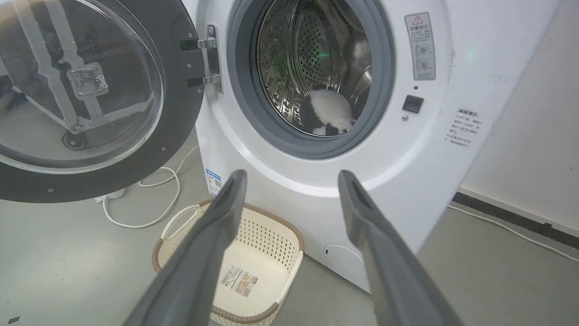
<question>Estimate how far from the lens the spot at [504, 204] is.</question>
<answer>~76.1 centimetres</answer>
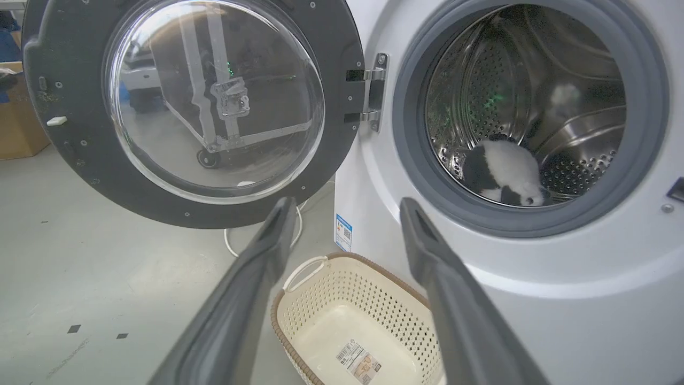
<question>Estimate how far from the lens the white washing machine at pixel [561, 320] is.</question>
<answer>~33.1 centimetres</answer>
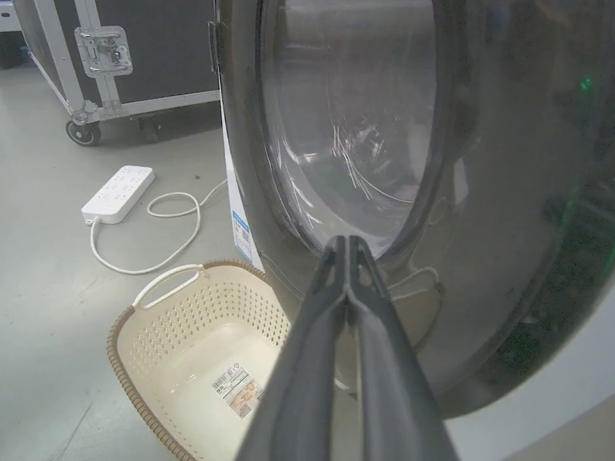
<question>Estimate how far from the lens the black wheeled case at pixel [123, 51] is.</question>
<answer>~92.8 centimetres</answer>
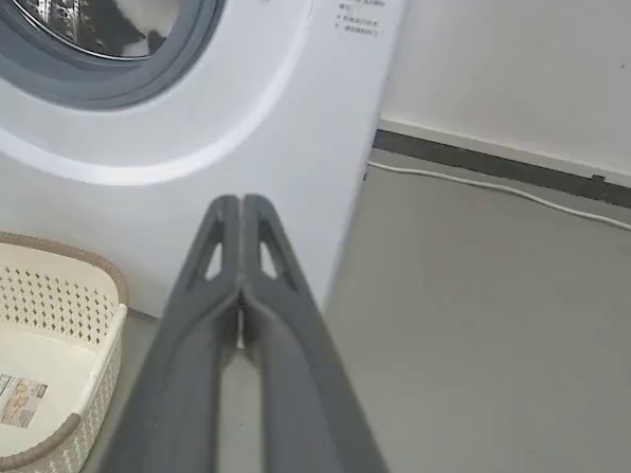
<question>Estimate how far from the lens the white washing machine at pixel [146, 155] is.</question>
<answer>~49.0 centimetres</answer>
